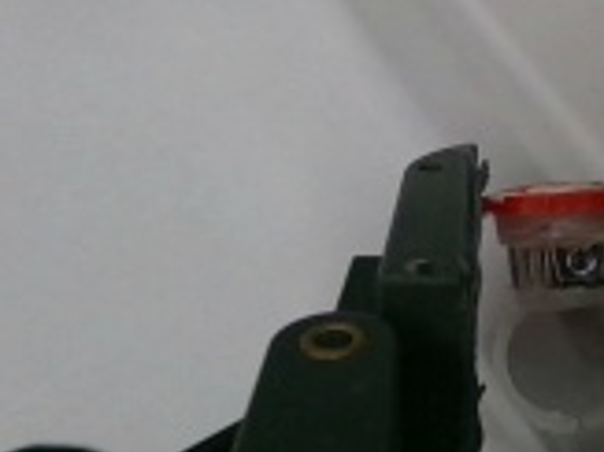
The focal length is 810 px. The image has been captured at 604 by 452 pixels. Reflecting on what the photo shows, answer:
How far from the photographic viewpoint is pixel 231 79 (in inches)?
5.66

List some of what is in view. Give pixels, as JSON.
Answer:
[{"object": "small plastic ring", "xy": [509, 379]}]

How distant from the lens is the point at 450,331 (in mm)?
71

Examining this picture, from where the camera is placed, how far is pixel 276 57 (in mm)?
142

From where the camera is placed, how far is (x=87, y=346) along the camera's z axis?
13.6 cm

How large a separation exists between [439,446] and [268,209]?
66 millimetres

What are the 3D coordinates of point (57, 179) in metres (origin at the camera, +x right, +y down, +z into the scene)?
(-0.040, -0.008, 0.148)

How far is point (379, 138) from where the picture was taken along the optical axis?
0.431ft

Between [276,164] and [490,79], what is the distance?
3.8cm

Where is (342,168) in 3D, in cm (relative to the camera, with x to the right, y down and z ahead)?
(0.7, -0.9, 13.2)

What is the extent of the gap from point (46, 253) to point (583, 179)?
0.088 metres

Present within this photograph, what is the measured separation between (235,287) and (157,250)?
1.5cm

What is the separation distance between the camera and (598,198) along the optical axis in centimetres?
8.3

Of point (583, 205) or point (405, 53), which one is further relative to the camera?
point (405, 53)

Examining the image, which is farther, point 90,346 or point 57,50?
point 57,50

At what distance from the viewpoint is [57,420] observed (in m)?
0.134

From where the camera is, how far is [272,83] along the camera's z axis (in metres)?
0.141

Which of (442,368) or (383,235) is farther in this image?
(383,235)
